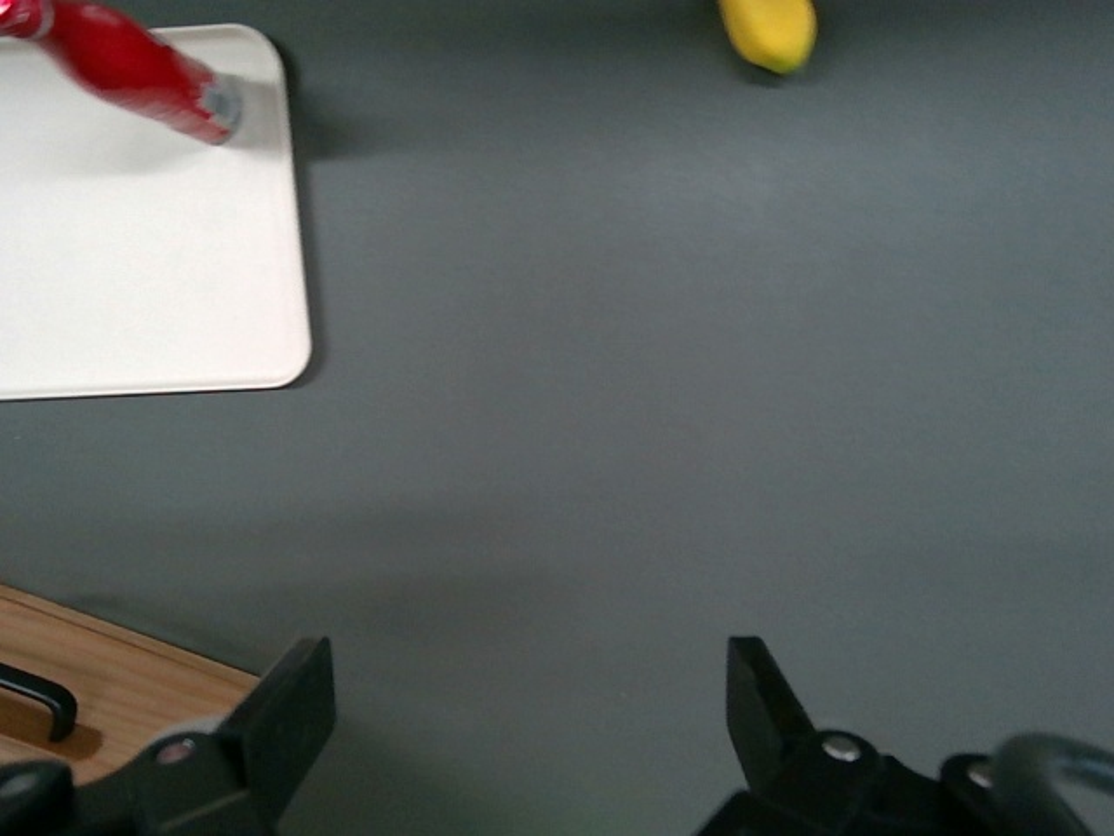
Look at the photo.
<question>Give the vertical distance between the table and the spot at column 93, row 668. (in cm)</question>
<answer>4.2 cm.</answer>
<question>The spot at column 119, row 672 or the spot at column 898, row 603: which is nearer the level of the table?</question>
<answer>The spot at column 898, row 603.</answer>
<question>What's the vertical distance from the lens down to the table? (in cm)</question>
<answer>52.7 cm.</answer>
